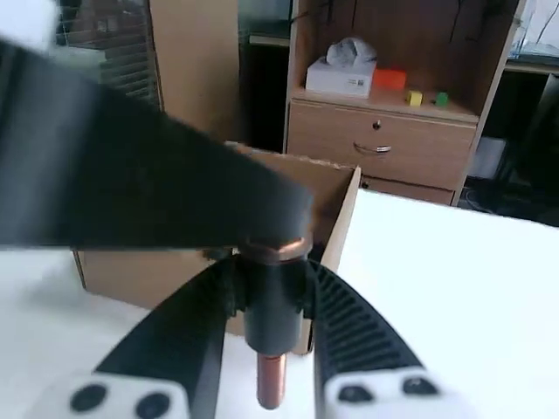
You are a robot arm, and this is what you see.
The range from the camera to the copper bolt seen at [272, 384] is 141 millimeters.
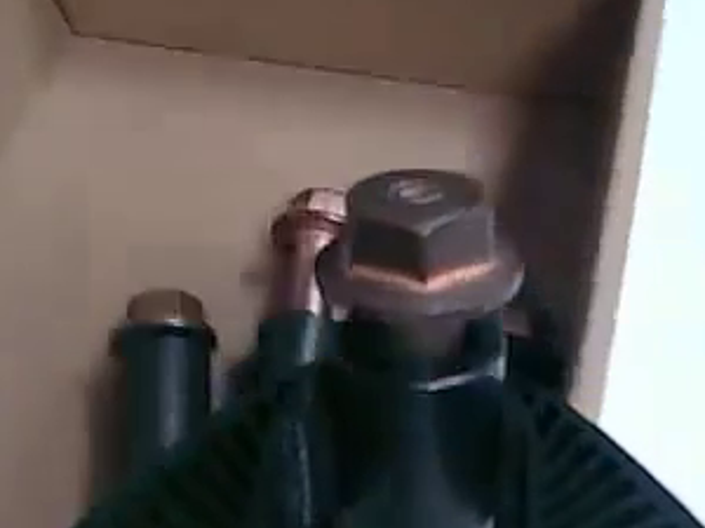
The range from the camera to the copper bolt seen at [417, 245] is 112 millimeters.
